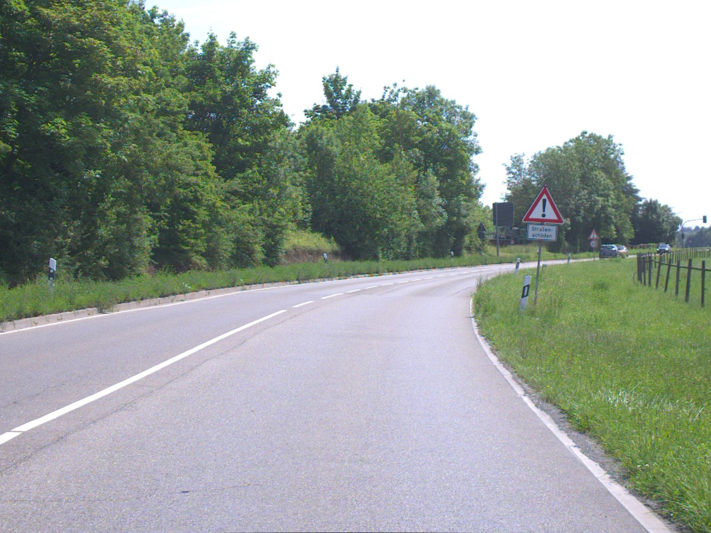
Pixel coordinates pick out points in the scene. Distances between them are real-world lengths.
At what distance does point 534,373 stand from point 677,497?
9033 millimetres

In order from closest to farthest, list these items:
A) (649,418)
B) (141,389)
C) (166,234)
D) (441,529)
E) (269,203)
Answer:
(441,529)
(649,418)
(141,389)
(166,234)
(269,203)

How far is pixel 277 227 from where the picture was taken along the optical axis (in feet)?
233

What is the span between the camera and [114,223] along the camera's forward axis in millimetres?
45922

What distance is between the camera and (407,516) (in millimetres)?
8410

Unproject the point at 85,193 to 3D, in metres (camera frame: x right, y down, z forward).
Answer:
(-8.19, -2.21, 46.16)

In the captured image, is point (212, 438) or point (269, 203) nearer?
point (212, 438)

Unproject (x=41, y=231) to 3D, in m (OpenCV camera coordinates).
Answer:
(-8.48, -0.93, 41.06)

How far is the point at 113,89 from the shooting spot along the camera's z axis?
4252 cm

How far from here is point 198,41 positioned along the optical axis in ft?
235

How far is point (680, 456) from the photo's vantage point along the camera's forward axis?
966cm

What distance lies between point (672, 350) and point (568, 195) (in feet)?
30.5

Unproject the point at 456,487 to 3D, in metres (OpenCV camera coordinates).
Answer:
(0.62, 1.36, 9.41)

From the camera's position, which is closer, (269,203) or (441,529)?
(441,529)

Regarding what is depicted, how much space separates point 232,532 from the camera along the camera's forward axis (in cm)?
788

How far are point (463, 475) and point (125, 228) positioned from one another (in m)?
38.1

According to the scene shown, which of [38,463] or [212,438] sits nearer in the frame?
[38,463]

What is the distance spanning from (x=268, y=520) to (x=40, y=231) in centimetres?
3392

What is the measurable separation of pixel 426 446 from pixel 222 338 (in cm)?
1188

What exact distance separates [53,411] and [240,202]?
51604 mm

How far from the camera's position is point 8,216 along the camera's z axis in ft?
133

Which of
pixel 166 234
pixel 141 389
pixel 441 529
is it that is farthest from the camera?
pixel 166 234

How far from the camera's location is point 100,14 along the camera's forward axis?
4290 cm
